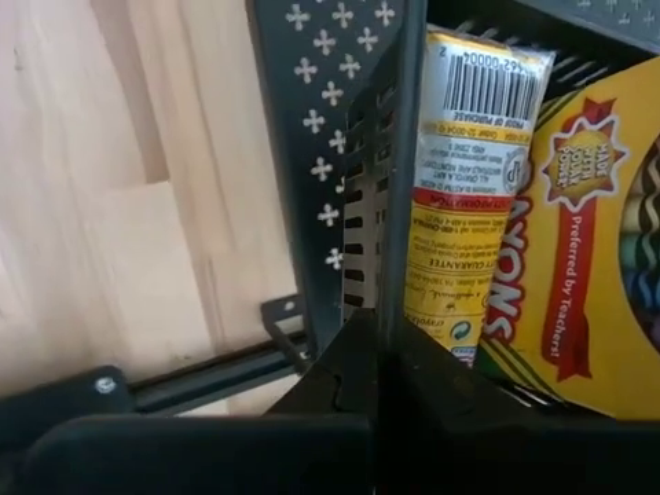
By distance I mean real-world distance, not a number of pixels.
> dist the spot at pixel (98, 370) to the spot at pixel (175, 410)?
That's roughly 51 mm.
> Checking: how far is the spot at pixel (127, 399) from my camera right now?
The depth is 252 mm.
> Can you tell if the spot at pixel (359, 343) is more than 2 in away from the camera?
Yes
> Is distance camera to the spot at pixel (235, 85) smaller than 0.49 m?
Yes
